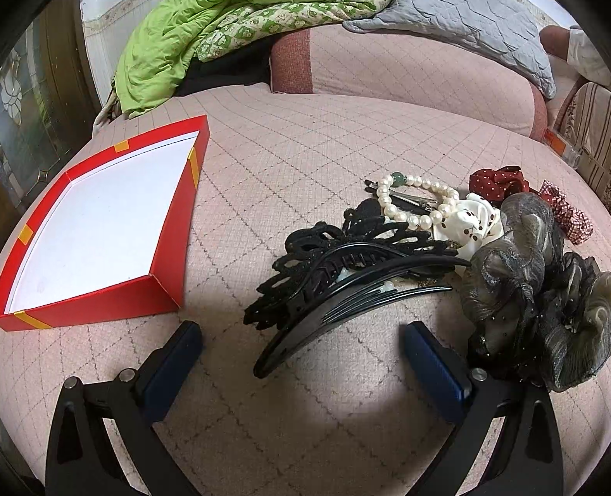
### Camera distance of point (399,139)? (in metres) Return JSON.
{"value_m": 0.269}

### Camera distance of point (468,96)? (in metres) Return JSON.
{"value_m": 0.371}

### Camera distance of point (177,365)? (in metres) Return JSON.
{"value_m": 0.080}

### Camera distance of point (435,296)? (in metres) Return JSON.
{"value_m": 0.131}

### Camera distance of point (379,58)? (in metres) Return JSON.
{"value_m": 0.373}

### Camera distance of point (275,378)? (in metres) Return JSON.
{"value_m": 0.105}

